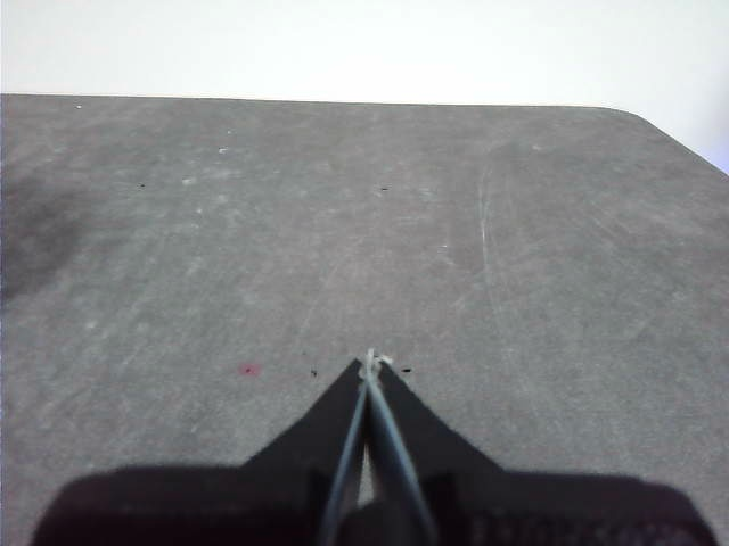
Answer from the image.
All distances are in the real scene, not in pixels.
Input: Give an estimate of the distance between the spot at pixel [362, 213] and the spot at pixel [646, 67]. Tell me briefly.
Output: Around 516 millimeters.
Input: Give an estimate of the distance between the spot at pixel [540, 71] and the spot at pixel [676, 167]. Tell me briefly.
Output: Around 239 millimeters.
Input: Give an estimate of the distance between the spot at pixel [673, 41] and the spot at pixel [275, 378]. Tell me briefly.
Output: Around 710 millimeters.
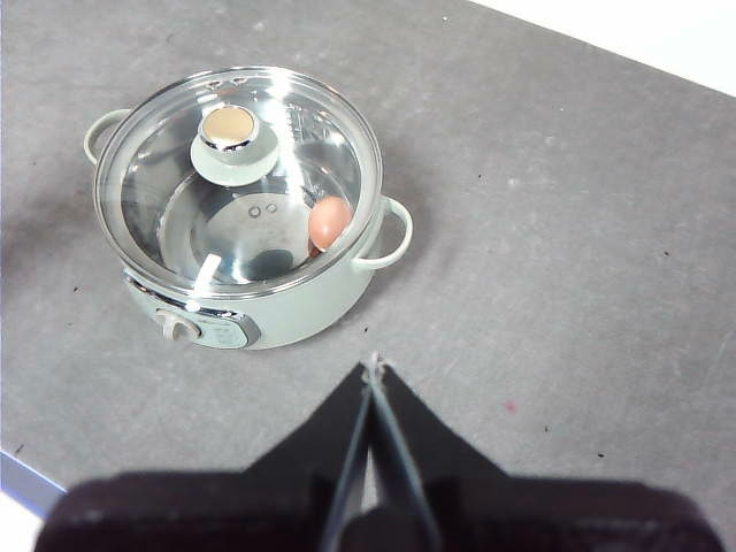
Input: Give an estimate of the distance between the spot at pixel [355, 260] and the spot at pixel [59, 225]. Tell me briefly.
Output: Around 353 millimeters.
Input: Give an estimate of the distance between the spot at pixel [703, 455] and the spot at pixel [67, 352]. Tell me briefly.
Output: Around 607 millimeters.
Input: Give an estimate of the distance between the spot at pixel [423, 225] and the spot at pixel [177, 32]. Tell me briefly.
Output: Around 432 millimeters.
